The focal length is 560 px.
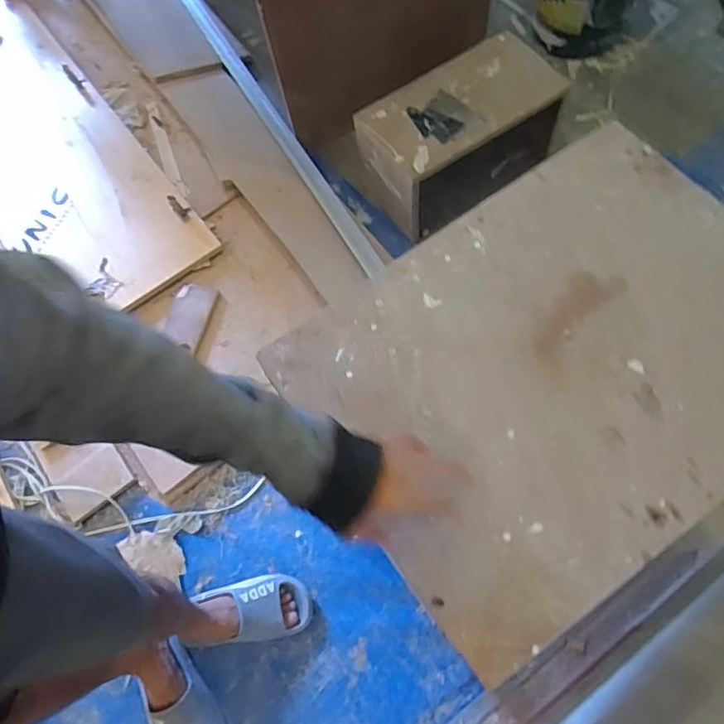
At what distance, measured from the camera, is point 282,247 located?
1.414m

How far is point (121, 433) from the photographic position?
418mm

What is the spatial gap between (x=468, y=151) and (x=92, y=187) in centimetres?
101.5

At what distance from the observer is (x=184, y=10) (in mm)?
1804

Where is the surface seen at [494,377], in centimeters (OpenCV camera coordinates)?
(15.8, 1.8, 66.6)

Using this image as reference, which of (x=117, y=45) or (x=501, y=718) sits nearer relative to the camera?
(x=501, y=718)

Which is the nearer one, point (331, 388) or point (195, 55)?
point (331, 388)

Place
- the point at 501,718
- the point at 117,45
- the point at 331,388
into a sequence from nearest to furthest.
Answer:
1. the point at 331,388
2. the point at 501,718
3. the point at 117,45

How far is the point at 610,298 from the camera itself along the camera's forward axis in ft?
2.264

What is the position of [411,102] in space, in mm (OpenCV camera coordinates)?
(114, -600, 1291)

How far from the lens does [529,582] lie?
0.582m

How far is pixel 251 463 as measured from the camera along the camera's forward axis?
465 mm

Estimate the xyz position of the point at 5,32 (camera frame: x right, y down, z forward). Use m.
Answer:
(-1.146, -1.058, 1.795)

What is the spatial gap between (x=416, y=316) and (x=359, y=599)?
0.689 m

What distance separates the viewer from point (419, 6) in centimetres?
145.9

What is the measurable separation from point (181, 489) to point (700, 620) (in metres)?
1.000

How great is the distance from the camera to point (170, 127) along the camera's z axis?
5.175 ft

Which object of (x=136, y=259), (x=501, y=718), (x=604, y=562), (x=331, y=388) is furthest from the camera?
(x=136, y=259)

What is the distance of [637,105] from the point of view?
1571mm

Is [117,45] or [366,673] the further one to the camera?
[117,45]

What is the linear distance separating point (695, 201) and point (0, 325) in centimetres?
80.3

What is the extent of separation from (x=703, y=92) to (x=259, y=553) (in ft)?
5.508

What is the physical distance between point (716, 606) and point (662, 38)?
1.577 metres
